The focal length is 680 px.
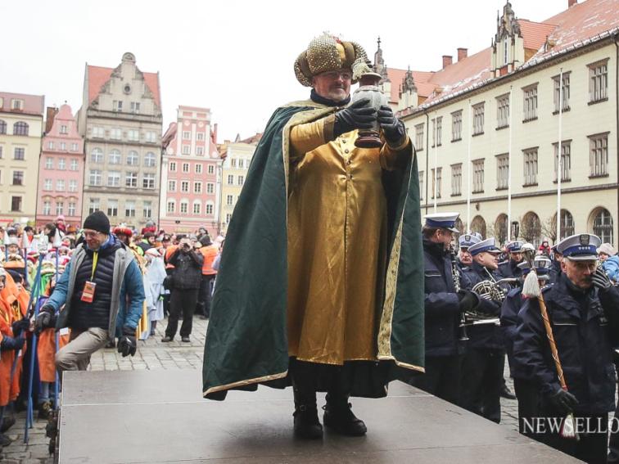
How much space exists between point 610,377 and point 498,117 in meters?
36.9

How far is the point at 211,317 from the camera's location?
11.3 feet

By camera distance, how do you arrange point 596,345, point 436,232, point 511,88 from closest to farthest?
1. point 596,345
2. point 436,232
3. point 511,88

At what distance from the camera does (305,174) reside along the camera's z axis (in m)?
3.57

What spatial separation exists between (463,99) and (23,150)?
50.1m

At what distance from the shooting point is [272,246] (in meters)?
3.33

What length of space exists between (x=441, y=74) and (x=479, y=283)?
168ft

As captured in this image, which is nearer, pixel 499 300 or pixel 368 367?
pixel 368 367

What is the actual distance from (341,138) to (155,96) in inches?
2874

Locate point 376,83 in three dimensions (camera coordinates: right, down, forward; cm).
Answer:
(31, -69, 316)

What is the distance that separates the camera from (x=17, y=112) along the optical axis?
7326cm

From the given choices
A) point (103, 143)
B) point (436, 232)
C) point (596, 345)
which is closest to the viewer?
point (596, 345)

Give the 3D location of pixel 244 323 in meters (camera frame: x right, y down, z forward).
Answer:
(-0.31, 0.44, 3.29)

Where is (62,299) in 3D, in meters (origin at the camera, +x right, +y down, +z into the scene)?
(-2.52, 0.69, 7.05)

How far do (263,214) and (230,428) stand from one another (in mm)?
1134

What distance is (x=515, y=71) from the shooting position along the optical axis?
3755 centimetres

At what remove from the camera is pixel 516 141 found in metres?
38.0

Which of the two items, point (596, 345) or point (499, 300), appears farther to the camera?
point (499, 300)

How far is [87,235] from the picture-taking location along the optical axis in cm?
715

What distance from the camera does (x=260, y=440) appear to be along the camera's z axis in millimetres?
3351

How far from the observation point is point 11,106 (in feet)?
246

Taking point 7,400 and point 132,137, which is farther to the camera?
point 132,137

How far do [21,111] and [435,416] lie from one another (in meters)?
77.4
